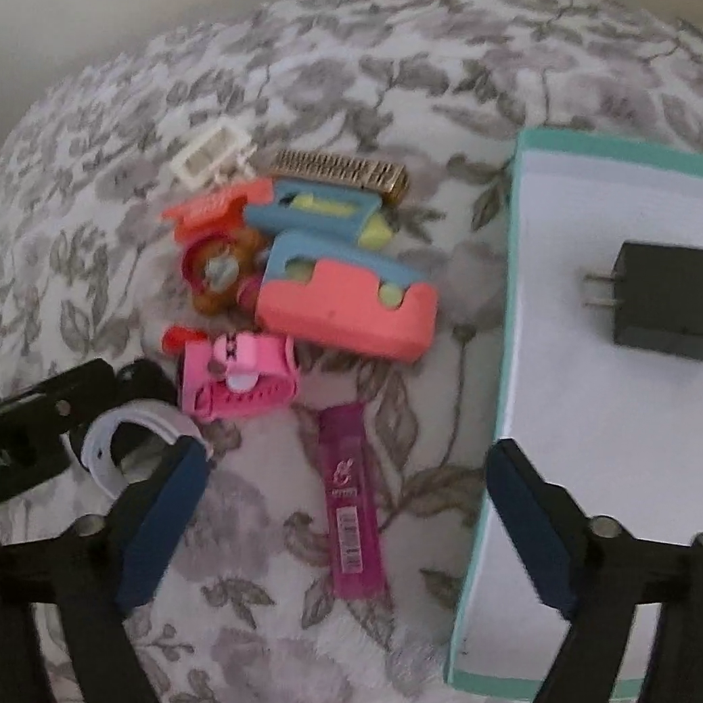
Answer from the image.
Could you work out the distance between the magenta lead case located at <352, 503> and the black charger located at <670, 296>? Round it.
0.15m
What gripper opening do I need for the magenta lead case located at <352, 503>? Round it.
0.02m
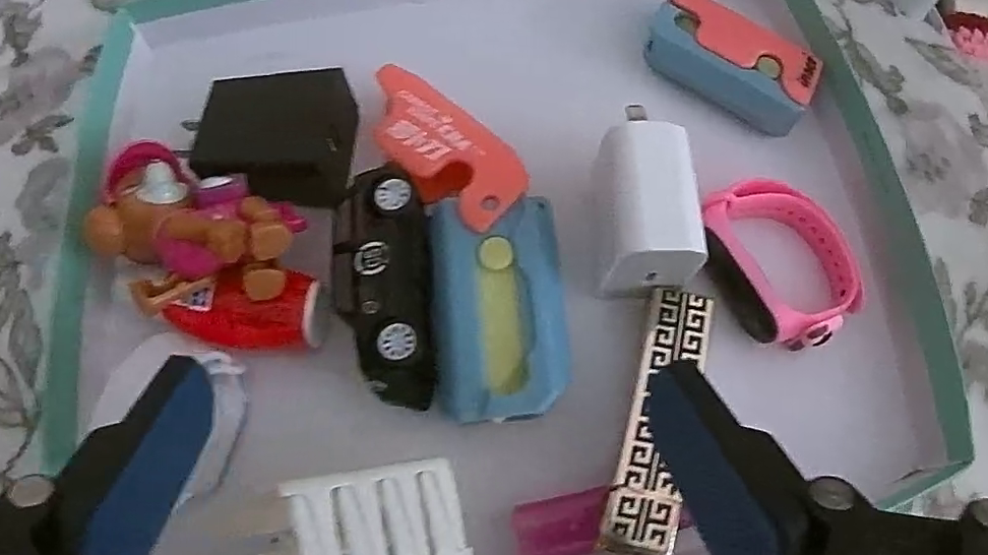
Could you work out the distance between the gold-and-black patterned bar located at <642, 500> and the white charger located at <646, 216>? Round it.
0.08m
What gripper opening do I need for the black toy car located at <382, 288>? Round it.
0.03m
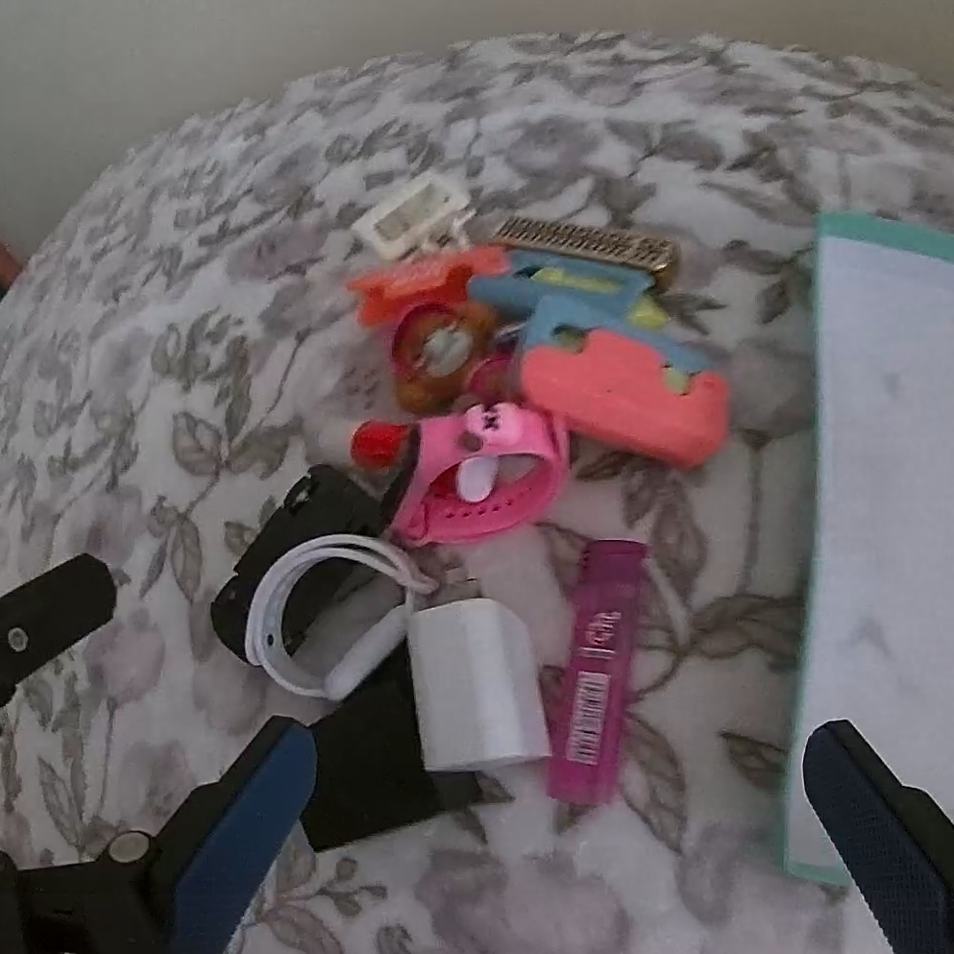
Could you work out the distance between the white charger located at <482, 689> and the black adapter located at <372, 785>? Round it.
0.05m
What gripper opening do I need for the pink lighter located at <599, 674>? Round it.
0.02m
